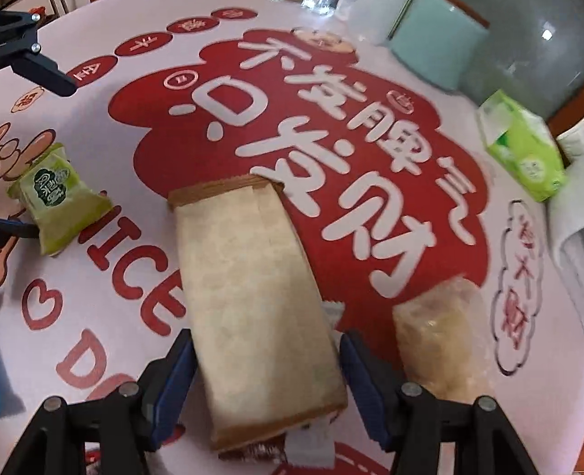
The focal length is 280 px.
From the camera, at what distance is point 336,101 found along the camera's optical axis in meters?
0.210

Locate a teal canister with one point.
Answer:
(436, 45)

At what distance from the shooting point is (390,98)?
0.239 metres

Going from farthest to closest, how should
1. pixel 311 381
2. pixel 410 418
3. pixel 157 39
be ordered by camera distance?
pixel 157 39, pixel 311 381, pixel 410 418

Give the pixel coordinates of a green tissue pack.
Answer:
(523,152)

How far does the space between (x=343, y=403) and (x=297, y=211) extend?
101mm

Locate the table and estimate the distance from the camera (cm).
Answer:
[495, 185], 23.8 cm

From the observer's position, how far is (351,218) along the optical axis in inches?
6.37

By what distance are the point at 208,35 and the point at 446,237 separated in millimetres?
285

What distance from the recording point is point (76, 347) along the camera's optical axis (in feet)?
0.309

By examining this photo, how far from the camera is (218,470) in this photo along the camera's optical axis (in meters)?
0.089

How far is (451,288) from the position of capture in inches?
5.28

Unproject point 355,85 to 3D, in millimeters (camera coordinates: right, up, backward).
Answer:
(62, 144, -231)

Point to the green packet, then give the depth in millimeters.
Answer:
(54, 196), 105 millimeters

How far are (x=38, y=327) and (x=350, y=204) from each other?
0.190 meters

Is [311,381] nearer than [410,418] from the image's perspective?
No

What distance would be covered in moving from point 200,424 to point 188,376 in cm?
3.1

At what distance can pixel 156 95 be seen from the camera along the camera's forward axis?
169 mm

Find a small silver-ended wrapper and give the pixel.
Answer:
(308,448)

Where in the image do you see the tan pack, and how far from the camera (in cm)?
(249,289), 10.8 cm

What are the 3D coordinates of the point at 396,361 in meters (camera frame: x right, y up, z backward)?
(0.058, -0.065, -0.132)

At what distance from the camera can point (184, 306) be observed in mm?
118

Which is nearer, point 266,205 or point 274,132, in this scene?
point 266,205
